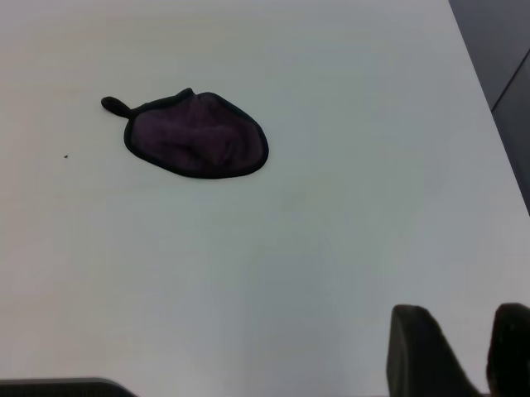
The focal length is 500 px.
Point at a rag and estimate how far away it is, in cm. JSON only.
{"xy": [197, 135], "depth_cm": 56.8}
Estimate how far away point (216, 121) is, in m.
0.586
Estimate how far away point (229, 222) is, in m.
0.535
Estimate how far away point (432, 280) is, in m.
0.515
